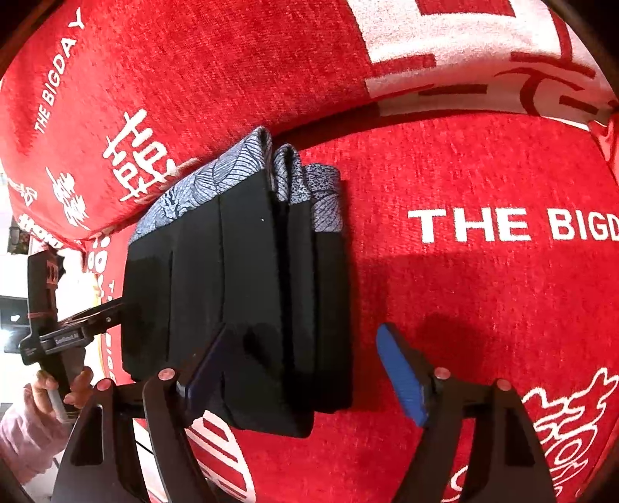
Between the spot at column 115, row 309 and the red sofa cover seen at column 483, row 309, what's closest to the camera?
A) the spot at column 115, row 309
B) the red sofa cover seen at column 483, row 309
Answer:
B) the red sofa cover seen at column 483, row 309
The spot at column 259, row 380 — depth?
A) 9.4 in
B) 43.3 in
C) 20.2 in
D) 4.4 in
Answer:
D) 4.4 in
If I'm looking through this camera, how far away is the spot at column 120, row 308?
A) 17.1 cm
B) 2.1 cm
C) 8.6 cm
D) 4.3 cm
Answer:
A) 17.1 cm
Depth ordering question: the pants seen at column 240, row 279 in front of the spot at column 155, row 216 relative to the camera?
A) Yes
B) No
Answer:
A) Yes
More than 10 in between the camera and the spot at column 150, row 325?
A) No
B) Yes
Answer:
A) No
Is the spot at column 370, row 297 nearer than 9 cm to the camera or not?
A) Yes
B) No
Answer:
B) No
